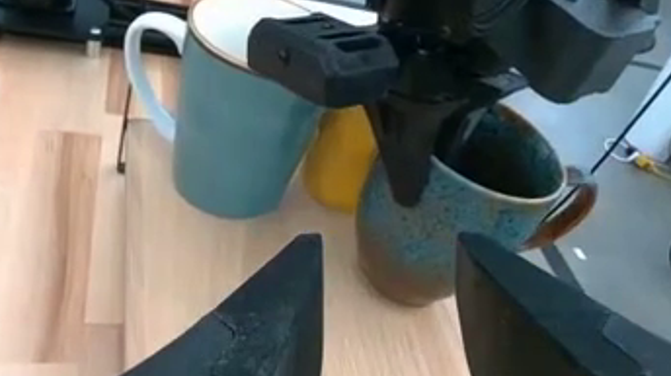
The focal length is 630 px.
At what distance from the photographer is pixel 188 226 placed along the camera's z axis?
395 mm

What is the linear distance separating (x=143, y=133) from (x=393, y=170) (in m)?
0.214

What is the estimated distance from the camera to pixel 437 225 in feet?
1.073

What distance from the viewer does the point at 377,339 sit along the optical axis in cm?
38.0

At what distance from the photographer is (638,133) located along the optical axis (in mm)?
2481

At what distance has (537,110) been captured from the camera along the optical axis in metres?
2.531

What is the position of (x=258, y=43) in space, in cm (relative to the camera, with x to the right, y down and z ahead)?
(-3.0, -5.7, 24.4)

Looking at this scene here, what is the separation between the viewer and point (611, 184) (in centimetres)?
229.3

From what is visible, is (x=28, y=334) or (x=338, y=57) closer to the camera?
(x=338, y=57)

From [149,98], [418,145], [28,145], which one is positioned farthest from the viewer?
[28,145]

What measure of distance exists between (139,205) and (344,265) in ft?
0.443

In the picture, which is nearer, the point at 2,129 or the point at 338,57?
the point at 338,57

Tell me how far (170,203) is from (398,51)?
204 mm

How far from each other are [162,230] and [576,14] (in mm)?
265

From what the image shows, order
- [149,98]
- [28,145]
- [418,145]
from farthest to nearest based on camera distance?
[28,145], [149,98], [418,145]

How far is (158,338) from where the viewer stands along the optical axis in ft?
1.095

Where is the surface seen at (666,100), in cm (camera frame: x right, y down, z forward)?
(125.1, -33.3, 236.1)

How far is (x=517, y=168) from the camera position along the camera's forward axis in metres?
0.366

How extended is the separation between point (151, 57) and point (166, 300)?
0.309 meters

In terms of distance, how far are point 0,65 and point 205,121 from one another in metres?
0.262

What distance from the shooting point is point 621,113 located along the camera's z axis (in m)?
2.734

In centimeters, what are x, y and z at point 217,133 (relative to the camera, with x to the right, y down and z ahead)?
(-6.8, -3.2, 36.2)

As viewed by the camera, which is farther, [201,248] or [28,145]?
[28,145]
